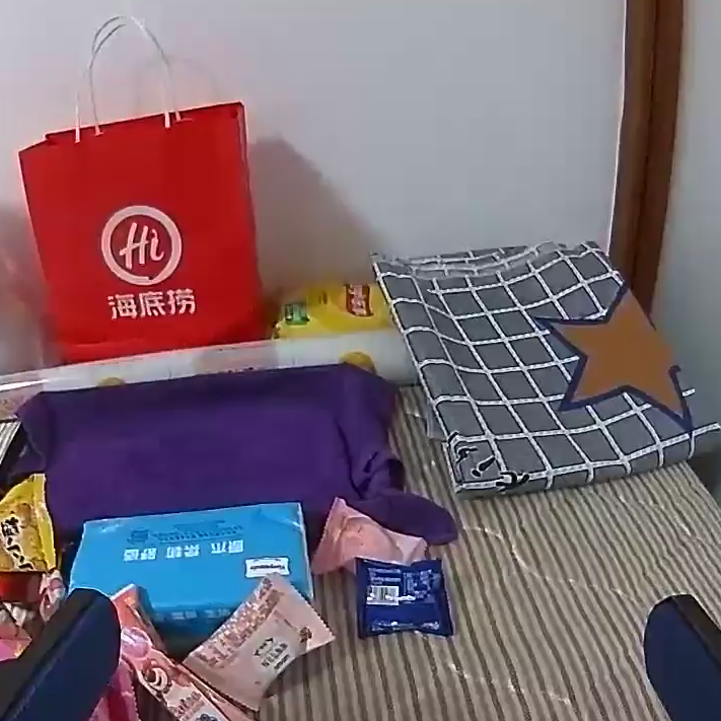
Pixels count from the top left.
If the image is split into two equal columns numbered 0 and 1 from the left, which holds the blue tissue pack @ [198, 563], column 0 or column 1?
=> column 0
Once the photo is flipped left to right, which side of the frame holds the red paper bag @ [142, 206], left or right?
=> right
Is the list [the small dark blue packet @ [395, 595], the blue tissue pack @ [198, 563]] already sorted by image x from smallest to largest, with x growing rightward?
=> no
